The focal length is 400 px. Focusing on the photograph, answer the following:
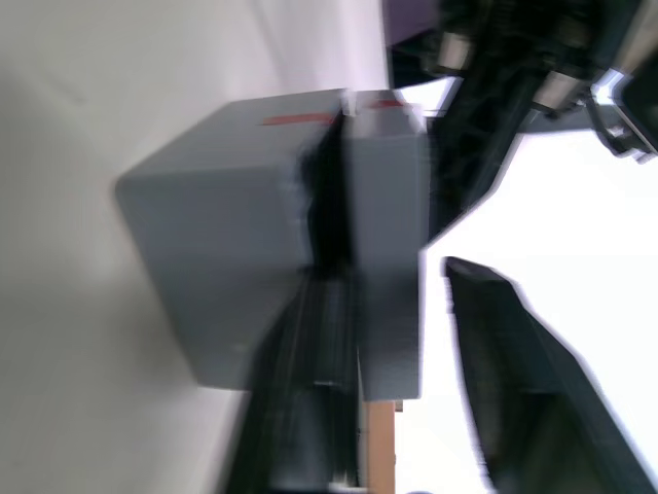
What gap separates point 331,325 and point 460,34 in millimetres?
110

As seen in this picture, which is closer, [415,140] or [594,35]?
[415,140]

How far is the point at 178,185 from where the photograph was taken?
7.7 centimetres

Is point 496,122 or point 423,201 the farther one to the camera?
point 496,122

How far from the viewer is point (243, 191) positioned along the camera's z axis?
2.93 inches

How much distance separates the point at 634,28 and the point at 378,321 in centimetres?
11.1

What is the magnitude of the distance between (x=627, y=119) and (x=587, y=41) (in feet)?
0.156

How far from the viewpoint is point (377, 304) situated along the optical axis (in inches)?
3.61

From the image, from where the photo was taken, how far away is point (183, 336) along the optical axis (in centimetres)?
10.0

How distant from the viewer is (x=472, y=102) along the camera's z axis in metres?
0.118

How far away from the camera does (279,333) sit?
0.065 meters

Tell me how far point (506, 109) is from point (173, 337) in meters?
0.111

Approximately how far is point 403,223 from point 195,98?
0.068 metres

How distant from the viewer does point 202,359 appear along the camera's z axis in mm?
103

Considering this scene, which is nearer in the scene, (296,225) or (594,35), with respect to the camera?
(296,225)

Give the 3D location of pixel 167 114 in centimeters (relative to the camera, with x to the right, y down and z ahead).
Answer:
(-4.0, -3.2, 9.7)

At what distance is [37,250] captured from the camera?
6.4 centimetres

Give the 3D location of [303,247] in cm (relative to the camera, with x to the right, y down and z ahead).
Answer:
(-0.5, 0.0, 7.9)

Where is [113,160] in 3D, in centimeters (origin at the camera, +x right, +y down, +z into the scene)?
(-4.4, -1.7, 8.0)

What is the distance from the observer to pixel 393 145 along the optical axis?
77 millimetres
